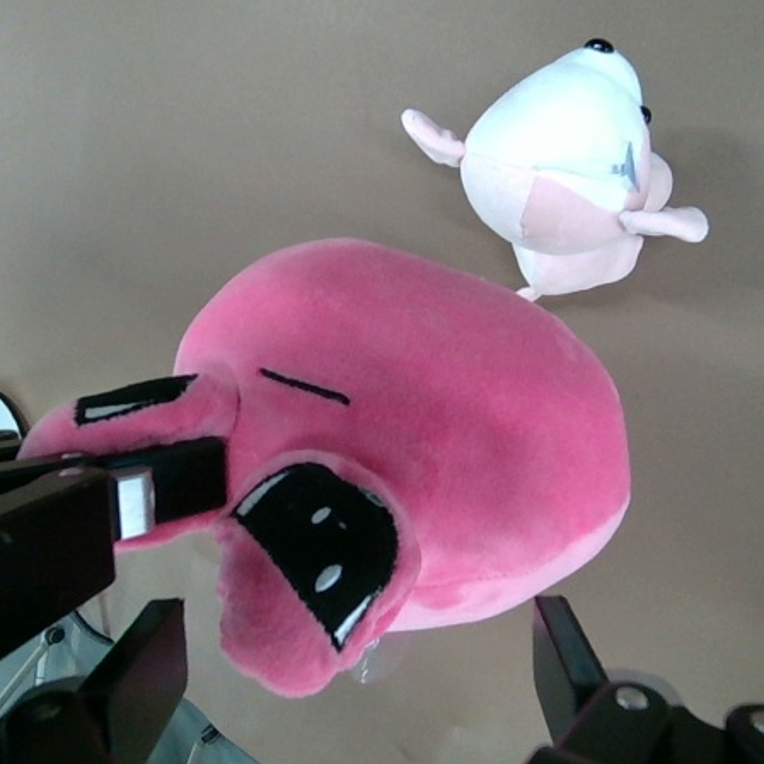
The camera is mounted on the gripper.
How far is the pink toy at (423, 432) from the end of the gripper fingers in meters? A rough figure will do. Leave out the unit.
0.05

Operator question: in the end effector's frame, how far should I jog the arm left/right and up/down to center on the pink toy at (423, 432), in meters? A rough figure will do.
right: 0.02; up: 0.04

